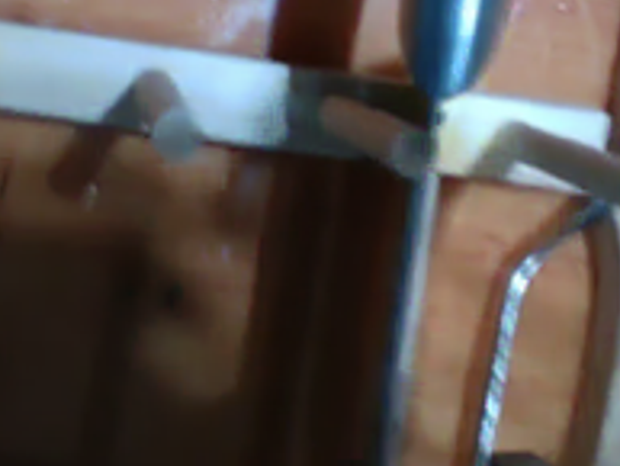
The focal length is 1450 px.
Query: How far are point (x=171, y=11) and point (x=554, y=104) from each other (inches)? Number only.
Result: 4
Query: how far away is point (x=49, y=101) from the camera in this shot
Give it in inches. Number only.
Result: 13
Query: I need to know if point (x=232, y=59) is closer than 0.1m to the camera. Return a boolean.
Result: false
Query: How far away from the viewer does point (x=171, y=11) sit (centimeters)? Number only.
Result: 34
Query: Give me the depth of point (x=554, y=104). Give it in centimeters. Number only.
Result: 35
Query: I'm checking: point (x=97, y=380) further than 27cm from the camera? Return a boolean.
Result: true
